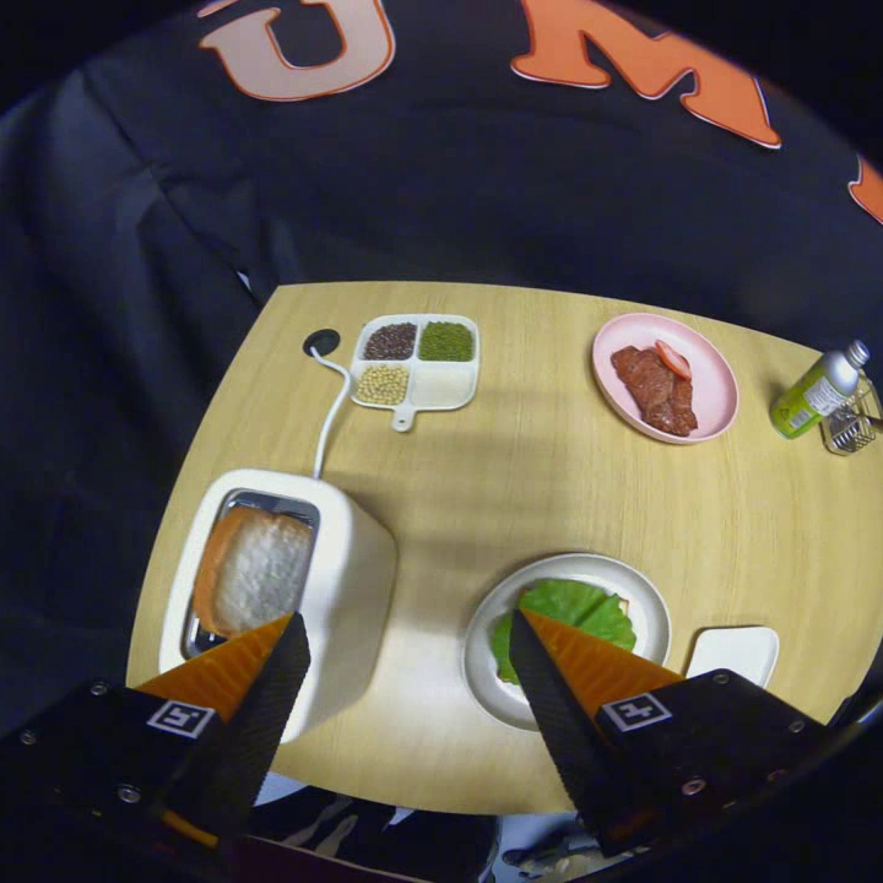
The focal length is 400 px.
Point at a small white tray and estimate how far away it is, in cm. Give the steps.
Location: (427, 372)
Opposite edges: (351, 372), (477, 372)
Size in pixels = 477 - 351 = 126 px
Real size: about 16.2 cm
Distance from the camera = focal length * real size / size in pixels = 400 * 16.2 / 126 = 51.4 cm
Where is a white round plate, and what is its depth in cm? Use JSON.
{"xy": [601, 572], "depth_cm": 34.5}
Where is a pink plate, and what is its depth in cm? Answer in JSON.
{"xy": [634, 329], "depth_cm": 48.0}
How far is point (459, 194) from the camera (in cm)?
52.1
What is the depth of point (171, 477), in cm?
91.3
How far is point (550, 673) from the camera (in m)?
0.096
